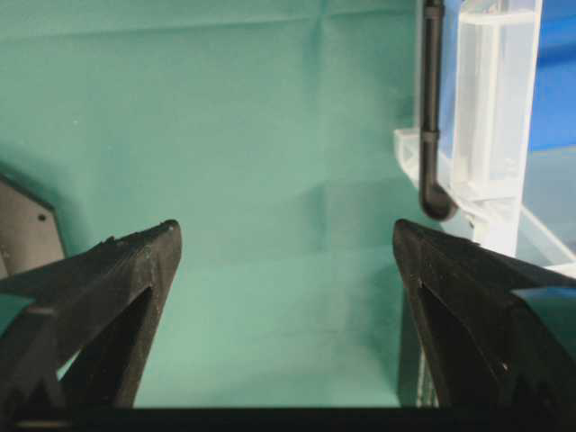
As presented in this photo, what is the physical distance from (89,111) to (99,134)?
16 mm

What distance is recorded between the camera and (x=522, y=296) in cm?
10.1

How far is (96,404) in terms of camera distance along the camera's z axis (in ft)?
0.400

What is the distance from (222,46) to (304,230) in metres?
0.142

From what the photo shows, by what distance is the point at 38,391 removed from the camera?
0.293 feet

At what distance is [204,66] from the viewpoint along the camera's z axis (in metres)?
0.358

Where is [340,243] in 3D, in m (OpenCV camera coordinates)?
(0.046, 0.023, 0.422)

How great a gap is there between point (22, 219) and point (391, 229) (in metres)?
0.254

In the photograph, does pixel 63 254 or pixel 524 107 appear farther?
pixel 63 254

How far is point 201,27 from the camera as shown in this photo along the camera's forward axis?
1.141ft

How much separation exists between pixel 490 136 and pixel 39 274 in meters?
0.178

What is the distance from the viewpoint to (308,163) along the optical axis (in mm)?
392

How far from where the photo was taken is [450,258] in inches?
4.90

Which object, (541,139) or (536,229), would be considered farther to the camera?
(541,139)

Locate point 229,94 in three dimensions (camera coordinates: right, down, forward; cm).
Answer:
(-3.2, -7.5, 36.7)

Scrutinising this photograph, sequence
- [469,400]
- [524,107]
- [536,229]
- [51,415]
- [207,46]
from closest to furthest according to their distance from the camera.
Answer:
[51,415] < [469,400] < [524,107] < [536,229] < [207,46]

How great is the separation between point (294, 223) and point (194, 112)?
0.107 meters

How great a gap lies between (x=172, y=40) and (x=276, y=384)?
28.6 centimetres

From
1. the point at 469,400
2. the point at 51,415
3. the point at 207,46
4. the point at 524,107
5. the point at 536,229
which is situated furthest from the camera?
the point at 207,46

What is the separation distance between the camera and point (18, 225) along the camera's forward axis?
375mm

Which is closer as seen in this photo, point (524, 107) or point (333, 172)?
point (524, 107)

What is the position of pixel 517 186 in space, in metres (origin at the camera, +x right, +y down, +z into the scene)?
(0.098, -0.010, 0.235)

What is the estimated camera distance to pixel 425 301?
14.1cm
